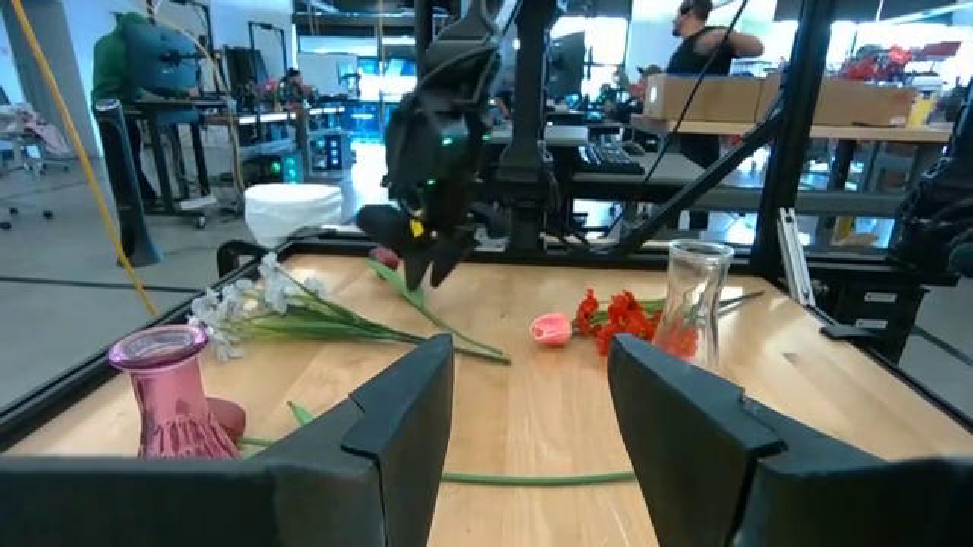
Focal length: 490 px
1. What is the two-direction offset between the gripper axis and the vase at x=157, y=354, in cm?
13.3 centimeters left, 3.2 centimeters down.
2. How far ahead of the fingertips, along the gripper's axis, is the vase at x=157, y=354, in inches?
2.4 inches.
